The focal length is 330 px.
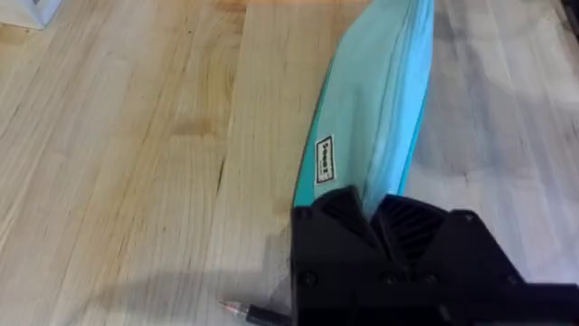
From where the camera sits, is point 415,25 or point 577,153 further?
point 577,153

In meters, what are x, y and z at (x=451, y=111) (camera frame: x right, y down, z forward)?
(0.159, -0.052, 0.317)

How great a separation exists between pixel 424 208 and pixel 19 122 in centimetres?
30.5

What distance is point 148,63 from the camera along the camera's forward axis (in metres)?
0.302

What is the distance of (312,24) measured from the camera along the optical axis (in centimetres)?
34.4

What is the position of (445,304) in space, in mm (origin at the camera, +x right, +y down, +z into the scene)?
(45, 40, 94)

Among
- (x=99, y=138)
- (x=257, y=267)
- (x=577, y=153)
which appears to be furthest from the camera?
(x=577, y=153)

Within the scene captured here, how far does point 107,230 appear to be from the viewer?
238mm

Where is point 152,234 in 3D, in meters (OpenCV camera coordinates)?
(-0.098, 0.050, 0.240)

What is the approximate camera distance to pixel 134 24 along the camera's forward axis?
1.046 ft

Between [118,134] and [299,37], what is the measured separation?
0.195m

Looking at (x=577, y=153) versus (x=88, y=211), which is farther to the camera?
(x=577, y=153)

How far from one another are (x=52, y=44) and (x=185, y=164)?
0.571ft

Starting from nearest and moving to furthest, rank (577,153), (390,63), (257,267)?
(390,63), (257,267), (577,153)

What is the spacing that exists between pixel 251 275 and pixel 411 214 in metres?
0.130

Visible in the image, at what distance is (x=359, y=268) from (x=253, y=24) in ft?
0.961

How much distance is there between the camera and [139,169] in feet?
0.849

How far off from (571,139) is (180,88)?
37.4 centimetres

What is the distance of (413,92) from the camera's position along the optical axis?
0.672ft

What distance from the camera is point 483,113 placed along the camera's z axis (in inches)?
12.60

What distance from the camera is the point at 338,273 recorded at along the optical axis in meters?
0.108

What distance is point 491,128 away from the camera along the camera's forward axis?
314 millimetres

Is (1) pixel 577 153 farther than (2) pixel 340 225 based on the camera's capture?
Yes
